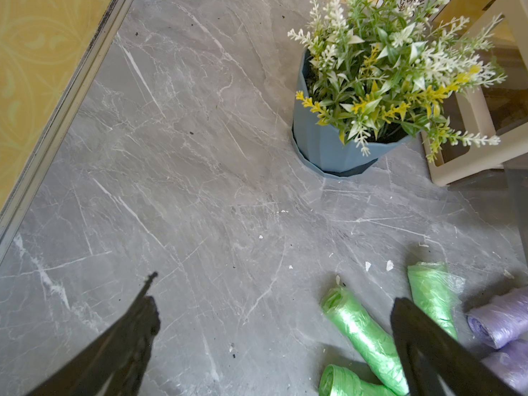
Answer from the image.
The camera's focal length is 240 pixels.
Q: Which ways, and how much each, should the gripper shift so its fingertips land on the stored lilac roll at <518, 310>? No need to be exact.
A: 0.28m right; 0.16m down; 0.12m forward
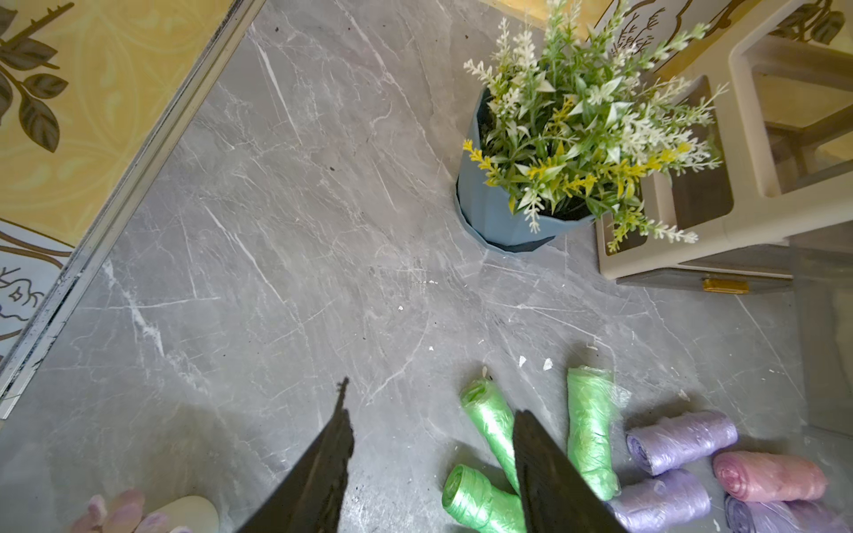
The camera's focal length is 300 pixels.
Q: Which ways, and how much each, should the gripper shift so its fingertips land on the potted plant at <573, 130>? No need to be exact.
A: 0.09m right; 0.07m up; 0.14m forward
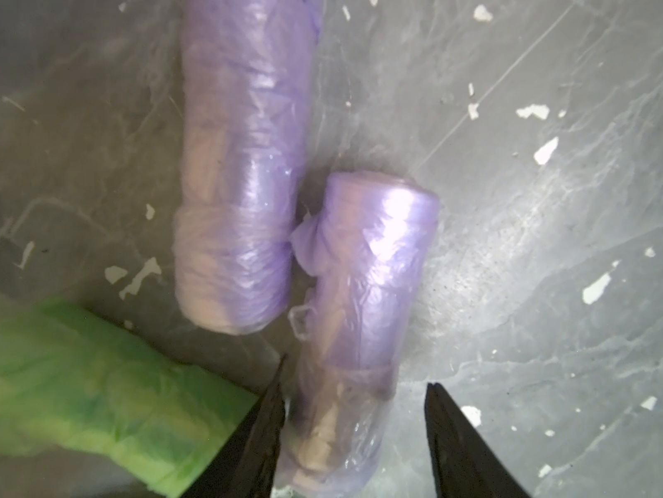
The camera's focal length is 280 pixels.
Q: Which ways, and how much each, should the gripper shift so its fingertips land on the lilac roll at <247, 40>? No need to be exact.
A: 0.03m left; 0.10m up; 0.02m forward
